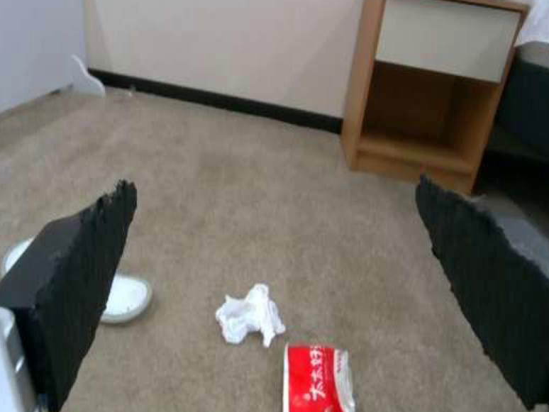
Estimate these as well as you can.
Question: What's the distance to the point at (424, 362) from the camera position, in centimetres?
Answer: 59.6cm.

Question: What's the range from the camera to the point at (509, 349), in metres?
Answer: 0.094m.

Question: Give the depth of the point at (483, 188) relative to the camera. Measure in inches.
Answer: 48.0in.

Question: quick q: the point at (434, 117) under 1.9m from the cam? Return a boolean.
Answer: True

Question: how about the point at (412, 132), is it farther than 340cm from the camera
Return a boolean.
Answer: False

